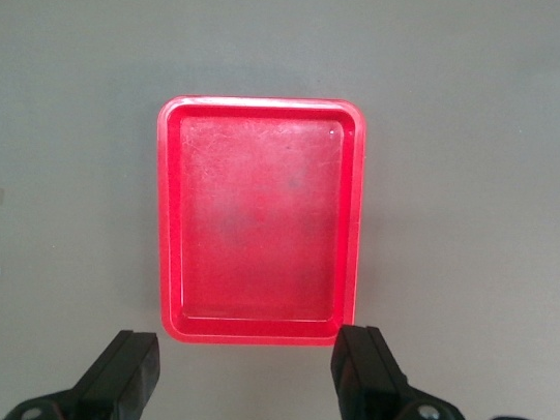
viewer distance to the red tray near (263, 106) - 510 millimeters
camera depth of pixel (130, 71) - 521 millimeters
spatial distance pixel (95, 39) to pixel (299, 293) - 437 millimeters
